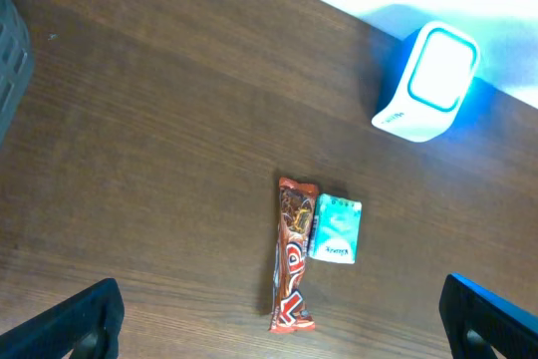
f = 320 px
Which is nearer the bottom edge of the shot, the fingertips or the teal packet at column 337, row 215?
the fingertips
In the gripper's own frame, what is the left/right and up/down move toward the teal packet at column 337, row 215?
right by 6 cm / down by 13 cm
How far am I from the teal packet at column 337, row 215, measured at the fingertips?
29 cm
